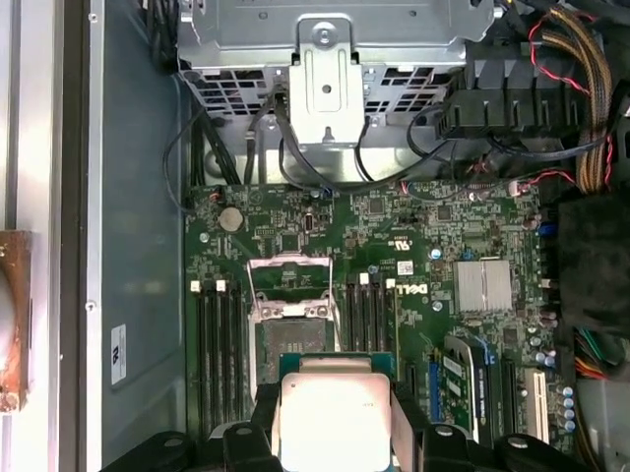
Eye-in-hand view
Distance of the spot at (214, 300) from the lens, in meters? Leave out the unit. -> 0.322
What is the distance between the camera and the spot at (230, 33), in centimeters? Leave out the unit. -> 25.5
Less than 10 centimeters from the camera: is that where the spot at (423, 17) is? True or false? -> false
